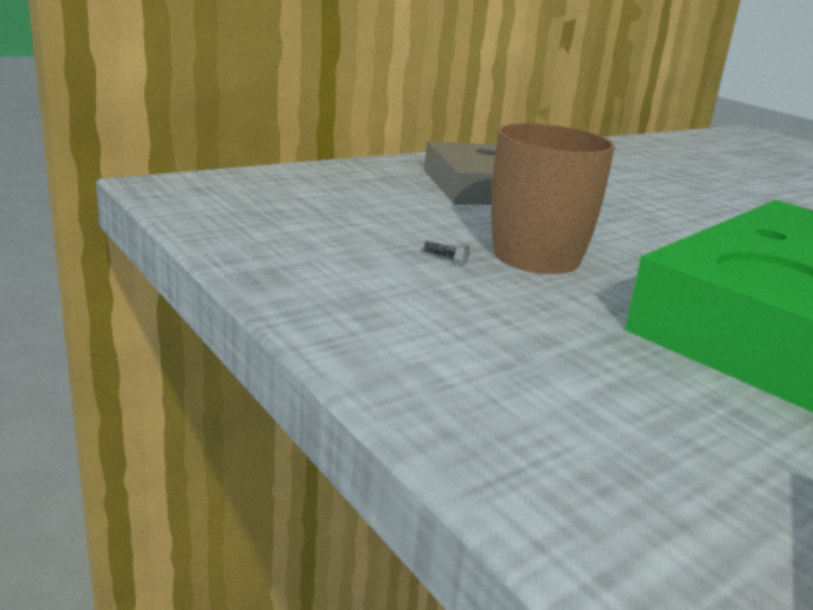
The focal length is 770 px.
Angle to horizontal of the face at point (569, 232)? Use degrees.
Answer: around 83 degrees
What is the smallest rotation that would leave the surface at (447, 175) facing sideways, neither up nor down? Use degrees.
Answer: around 1 degree
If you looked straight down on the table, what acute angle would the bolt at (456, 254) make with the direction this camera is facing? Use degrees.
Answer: around 65 degrees
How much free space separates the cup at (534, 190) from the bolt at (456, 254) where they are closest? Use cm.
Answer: around 1.5 cm
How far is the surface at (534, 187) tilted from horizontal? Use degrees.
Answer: around 88 degrees
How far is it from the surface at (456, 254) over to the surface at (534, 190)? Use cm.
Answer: around 4.8 cm
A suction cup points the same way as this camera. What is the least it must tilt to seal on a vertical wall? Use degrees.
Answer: around 26 degrees
